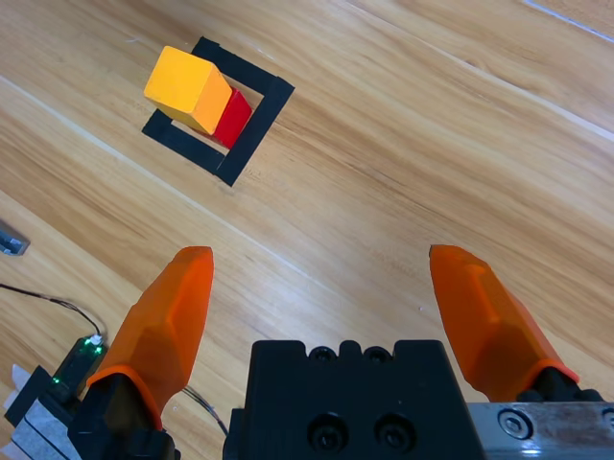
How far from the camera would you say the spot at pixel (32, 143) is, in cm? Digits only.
35.6
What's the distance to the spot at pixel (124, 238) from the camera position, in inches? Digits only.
13.2
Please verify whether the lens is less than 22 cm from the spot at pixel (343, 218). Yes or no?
No
